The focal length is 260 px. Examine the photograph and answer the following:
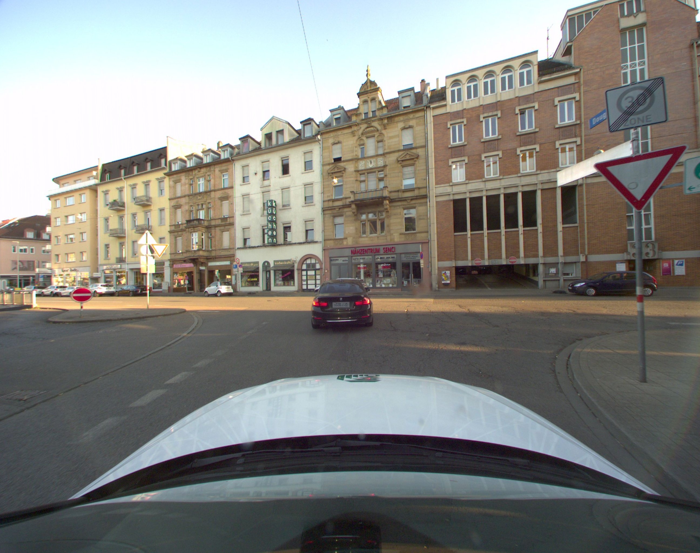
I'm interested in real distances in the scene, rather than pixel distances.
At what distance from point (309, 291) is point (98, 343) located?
841 inches

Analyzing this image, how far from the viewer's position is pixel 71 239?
45257 millimetres

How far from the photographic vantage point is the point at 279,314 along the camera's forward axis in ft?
36.1

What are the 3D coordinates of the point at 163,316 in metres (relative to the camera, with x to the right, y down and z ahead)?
(-8.56, 1.85, 11.71)

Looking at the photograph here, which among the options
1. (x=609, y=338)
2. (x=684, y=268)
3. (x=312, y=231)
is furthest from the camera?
(x=312, y=231)

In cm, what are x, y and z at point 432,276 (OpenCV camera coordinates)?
(699, 18, 2351)

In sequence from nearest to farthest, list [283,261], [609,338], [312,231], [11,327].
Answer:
[609,338], [11,327], [283,261], [312,231]

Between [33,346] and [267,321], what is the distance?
18.8ft

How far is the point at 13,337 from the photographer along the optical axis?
25.6 feet

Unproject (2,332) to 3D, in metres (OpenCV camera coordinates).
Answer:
(-11.73, 1.89, 8.72)

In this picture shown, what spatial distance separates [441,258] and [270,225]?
1803cm

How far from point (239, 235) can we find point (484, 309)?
93.7 ft

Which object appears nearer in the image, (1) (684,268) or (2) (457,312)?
(2) (457,312)

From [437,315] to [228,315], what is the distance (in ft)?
29.3

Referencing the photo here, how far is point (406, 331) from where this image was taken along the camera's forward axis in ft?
22.7

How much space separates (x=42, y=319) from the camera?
11705 mm

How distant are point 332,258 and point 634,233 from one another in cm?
2395

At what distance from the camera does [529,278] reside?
2472 centimetres

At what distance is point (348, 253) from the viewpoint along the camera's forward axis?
85.9 ft

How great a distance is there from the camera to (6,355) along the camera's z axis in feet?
19.6

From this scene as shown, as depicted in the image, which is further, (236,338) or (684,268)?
(684,268)

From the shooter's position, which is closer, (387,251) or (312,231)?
(387,251)

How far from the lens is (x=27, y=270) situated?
54.6 meters
